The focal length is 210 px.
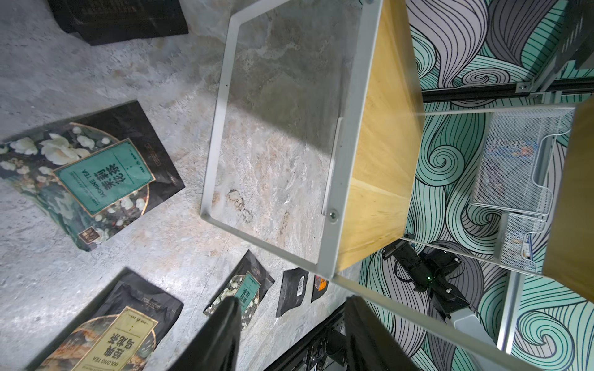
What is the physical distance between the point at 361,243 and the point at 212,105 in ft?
0.635

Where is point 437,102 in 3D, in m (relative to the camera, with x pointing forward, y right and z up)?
(0.756, 0.525, 0.297)

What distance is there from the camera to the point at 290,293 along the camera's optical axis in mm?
396

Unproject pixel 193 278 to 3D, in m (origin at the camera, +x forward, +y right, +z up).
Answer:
(0.232, -0.111, -0.093)

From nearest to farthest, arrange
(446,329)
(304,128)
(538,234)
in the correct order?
(446,329) < (304,128) < (538,234)

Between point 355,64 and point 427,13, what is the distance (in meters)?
0.547

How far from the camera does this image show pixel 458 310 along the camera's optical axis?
509 millimetres

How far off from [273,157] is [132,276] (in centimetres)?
20.3

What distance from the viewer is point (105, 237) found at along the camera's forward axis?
0.536ft

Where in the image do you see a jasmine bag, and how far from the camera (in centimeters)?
(96, 173), 15.3 centimeters

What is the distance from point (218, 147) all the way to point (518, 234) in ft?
2.594

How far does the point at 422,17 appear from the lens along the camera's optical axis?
19.54 inches

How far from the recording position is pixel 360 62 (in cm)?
12.8

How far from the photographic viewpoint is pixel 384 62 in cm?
14.3

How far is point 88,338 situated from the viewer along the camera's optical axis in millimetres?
164

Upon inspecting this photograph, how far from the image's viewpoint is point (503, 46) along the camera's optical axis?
20.70 inches

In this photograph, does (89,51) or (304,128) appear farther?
(304,128)

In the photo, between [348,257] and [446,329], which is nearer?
[446,329]
